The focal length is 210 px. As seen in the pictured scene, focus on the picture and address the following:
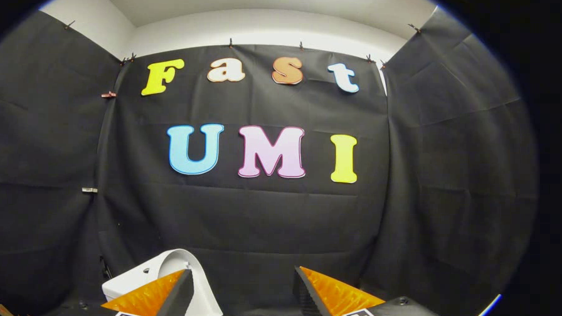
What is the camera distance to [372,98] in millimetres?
1226

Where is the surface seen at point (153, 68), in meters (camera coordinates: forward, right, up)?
(1.191, -0.886, 0.821)

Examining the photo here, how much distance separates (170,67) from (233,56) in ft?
1.50

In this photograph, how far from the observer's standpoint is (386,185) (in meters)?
1.03

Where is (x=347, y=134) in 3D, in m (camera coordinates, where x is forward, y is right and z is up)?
(1.112, 0.377, 0.159)

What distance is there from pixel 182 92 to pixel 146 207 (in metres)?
0.82

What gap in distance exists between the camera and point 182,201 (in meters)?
0.88

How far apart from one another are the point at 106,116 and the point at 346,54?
1817 mm

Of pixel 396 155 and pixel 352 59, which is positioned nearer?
pixel 396 155

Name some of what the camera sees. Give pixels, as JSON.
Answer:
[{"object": "toilet lid", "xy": [177, 266]}]

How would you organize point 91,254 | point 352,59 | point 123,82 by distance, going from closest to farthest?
point 91,254
point 123,82
point 352,59

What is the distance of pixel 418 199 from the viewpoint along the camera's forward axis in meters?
0.83

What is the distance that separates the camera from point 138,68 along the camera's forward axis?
3.869 feet

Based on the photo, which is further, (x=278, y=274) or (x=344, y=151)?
(x=344, y=151)

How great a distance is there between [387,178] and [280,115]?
71.1 centimetres

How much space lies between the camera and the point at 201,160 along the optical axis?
3.155 feet

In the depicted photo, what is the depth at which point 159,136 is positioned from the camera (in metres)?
0.98

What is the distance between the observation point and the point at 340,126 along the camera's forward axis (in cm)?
112.7
